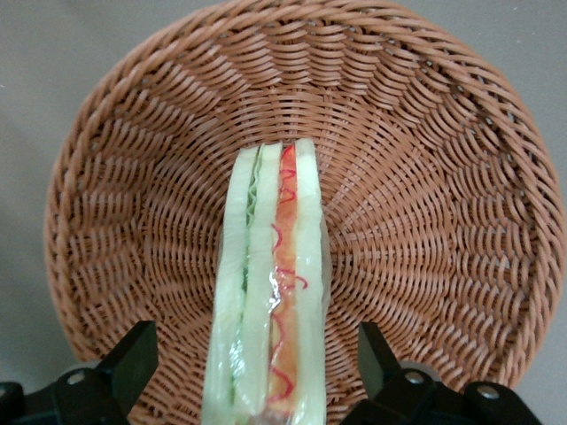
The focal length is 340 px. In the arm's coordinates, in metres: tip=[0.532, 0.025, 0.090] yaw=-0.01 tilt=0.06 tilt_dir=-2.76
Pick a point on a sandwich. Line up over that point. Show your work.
Sandwich: pixel (269, 293)
Spot straight below the gripper: (260, 327)
Error right in the image ≈ 0.006 m
Error up in the image ≈ 0.019 m
Image right, in the arm's axes = (cos(yaw), sin(yaw)) = (cos(-0.01), sin(-0.01)) = (1.000, -0.010)
Image up, in the arm's axes = (-sin(yaw), cos(yaw)) = (0.010, 1.000)
Move = error right · image right + error up · image up = 0.006 · (1.000, -0.010) + 0.019 · (0.010, 1.000) = (0.006, 0.019) m
Target = tip + move = (0.532, 0.025) + (0.006, 0.019) = (0.538, 0.044) m
Distance to move = √(0.006² + 0.019²) = 0.01992 m
Lined up already (within 0.02 m)? 0.01992 < 0.02, so yes
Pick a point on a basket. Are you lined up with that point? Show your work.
Basket: pixel (426, 177)
Spot straight below the gripper: (260, 327)
Error right in the image ≈ 0.100 m
Error up in the image ≈ 0.065 m
Image right, in the arm's axes = (cos(yaw), sin(yaw)) = (cos(-0.01), sin(-0.01)) = (1.000, -0.010)
Image up, in the arm's axes = (-sin(yaw), cos(yaw)) = (0.010, 1.000)
Move = error right · image right + error up · image up = 0.100 · (1.000, -0.010) + 0.065 · (0.010, 1.000) = (0.101, 0.064) m
Target = tip + move = (0.532, 0.025) + (0.101, 0.064) = (0.633, 0.089) m
Distance to move = √(0.101² + 0.064²) = 0.120 m
Lined up (within 0.02 m)? 0.120 ≥ 0.02, so no
